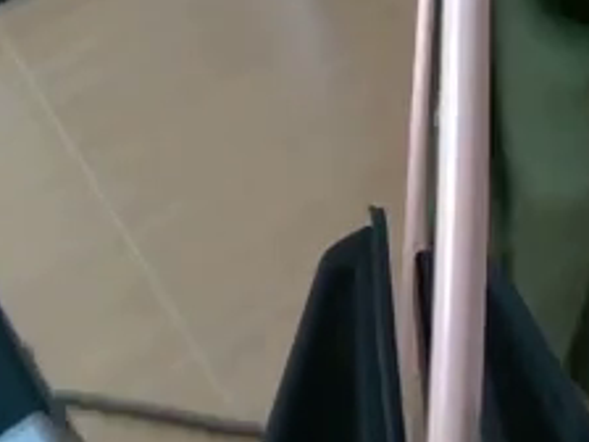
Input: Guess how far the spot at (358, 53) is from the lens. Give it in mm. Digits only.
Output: 1525
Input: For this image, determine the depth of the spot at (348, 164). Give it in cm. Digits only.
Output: 139.5
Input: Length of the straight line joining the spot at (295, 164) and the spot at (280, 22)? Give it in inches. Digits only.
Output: 13.3
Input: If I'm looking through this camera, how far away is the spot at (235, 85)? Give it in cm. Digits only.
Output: 157.3
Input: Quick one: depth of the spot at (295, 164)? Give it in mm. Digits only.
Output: 1428
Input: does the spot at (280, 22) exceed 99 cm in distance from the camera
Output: Yes
